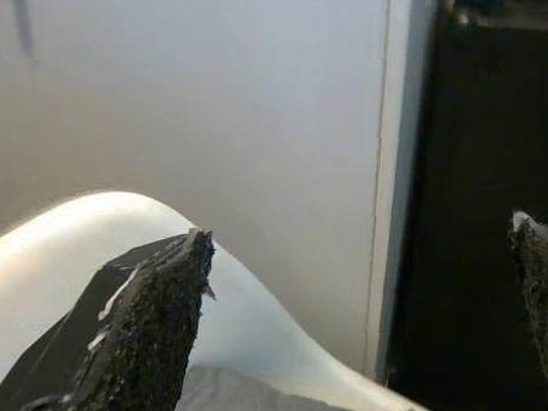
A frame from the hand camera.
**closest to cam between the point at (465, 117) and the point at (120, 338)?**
The point at (120, 338)

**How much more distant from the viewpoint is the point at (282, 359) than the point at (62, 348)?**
0.444 m

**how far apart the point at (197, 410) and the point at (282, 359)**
0.101 m

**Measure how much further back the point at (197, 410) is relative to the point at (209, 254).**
0.340 m

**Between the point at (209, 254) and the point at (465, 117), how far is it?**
0.460 m

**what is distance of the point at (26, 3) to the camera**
0.441 m

